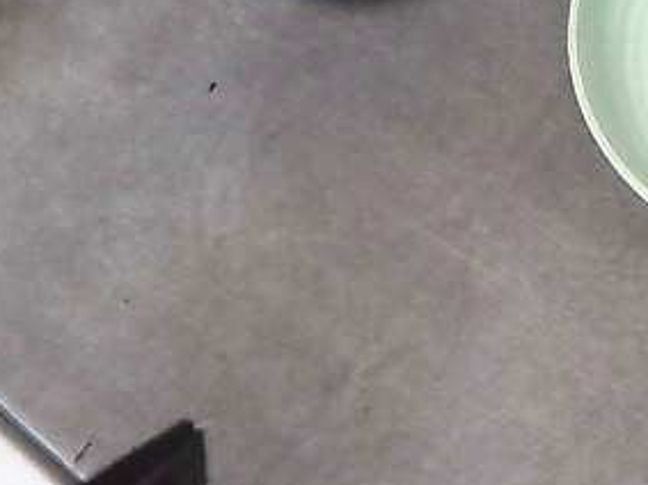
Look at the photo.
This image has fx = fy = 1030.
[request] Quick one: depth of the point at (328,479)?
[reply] About 36.1 centimeters.
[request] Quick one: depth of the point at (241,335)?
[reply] About 39.9 centimeters.
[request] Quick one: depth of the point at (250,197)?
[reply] About 42.2 centimeters.
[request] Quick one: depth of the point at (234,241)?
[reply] About 41.7 centimeters.
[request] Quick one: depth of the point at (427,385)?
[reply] About 35.9 centimeters.
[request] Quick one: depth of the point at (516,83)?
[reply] About 38.8 centimeters.
